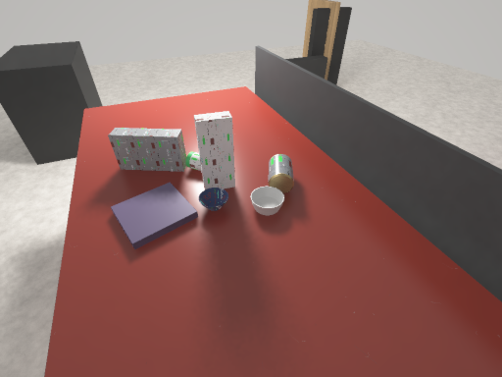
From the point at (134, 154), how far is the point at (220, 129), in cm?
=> 33
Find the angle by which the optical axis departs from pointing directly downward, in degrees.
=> 51
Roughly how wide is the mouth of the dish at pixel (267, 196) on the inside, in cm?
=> 9
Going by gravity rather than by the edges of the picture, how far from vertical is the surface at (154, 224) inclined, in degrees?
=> 90
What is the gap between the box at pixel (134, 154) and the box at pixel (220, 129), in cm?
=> 10
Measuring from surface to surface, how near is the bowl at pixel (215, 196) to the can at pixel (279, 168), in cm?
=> 12
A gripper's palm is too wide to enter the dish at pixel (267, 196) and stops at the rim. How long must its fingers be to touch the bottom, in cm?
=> 3
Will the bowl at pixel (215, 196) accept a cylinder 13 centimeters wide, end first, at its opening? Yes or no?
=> No.
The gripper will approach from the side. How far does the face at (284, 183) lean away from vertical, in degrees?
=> 0
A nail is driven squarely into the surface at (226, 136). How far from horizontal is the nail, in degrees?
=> 0
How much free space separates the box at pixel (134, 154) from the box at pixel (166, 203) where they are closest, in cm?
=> 8
